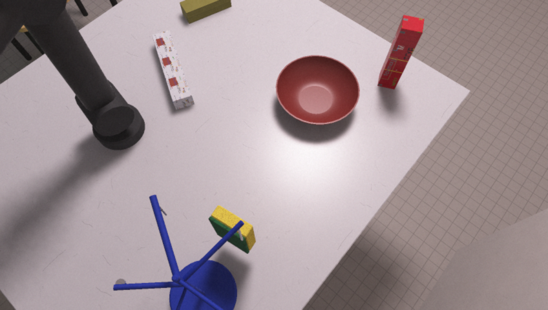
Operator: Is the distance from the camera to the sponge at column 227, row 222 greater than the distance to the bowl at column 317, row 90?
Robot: no
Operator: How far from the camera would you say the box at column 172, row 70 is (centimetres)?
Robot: around 86.9 cm
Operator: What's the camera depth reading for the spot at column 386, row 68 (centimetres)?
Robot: around 83.3 cm
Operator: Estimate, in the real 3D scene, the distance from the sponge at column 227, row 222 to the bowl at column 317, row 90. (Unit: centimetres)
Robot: around 43.4 cm
